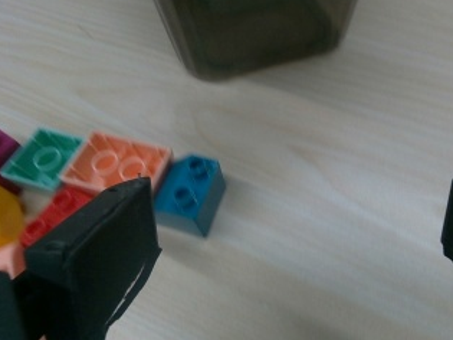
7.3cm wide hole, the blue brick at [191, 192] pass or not yes
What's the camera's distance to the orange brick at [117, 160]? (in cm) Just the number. 16.4
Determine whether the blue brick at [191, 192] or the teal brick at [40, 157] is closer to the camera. blue brick
